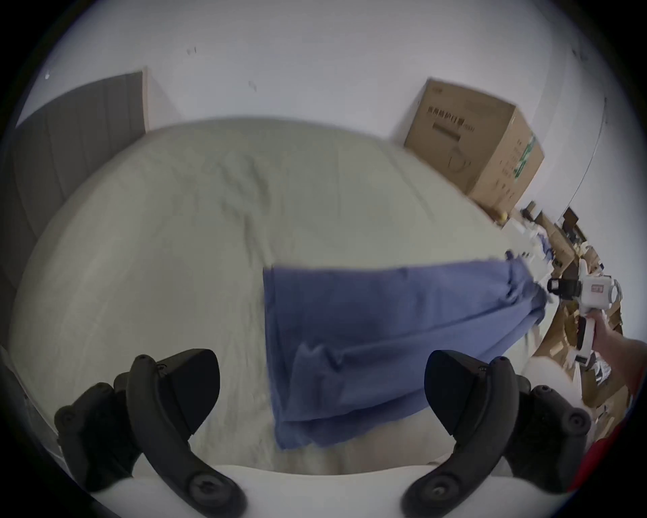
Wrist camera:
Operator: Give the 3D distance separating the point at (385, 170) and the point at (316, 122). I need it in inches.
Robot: approximately 24.0 in
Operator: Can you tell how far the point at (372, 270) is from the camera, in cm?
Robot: approximately 23.9 cm
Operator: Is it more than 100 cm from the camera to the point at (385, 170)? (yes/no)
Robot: no
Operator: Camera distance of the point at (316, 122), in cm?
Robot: approximately 84.4 cm
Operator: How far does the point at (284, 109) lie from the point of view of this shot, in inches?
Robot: approximately 30.0 in
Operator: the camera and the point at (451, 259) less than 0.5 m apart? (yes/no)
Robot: yes
